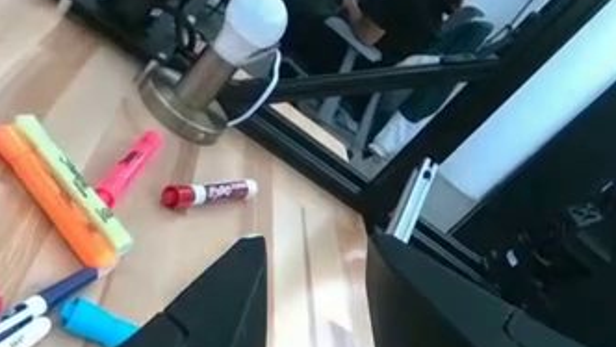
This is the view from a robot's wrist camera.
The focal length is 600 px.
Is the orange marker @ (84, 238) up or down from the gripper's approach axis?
Down.

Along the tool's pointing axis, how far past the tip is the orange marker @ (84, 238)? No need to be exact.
23 centimetres.

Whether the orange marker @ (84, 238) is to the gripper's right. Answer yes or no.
No.

